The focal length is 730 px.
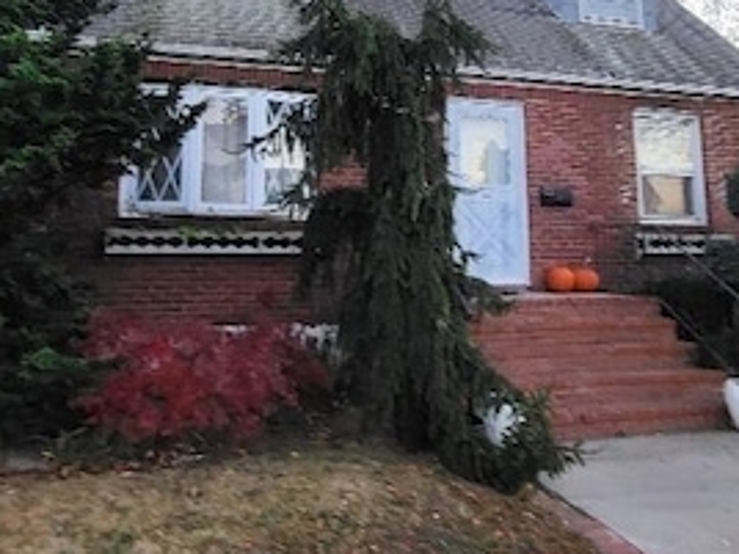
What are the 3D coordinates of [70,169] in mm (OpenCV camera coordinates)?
(-2116, -785, 5058)

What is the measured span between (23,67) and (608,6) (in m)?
9.87

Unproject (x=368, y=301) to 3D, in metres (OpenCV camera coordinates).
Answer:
(-0.02, 0.13, 5.58)

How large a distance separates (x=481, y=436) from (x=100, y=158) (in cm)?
331

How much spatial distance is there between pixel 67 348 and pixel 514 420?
3.18 metres

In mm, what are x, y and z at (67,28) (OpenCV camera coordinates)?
(-2418, -1989, 5494)

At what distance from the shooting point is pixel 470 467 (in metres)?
5.41

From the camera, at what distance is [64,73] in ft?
15.0

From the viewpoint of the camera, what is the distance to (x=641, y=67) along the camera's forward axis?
10.4 m

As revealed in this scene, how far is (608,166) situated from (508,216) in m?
1.67

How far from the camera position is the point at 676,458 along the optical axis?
641cm

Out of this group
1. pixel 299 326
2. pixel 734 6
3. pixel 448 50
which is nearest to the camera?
pixel 448 50

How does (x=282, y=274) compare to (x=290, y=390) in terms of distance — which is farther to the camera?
(x=282, y=274)

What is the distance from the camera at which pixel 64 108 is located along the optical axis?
4.65 meters

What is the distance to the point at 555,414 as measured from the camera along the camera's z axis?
697 cm

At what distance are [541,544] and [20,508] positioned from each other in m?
2.96

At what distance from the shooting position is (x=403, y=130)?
17.3ft

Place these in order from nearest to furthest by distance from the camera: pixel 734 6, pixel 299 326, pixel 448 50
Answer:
1. pixel 448 50
2. pixel 299 326
3. pixel 734 6

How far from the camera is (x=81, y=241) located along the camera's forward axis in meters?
7.04

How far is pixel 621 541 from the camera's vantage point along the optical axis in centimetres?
475

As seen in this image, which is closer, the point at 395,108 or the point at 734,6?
the point at 395,108

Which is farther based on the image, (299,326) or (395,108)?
(299,326)

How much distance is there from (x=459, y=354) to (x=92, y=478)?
2.55m
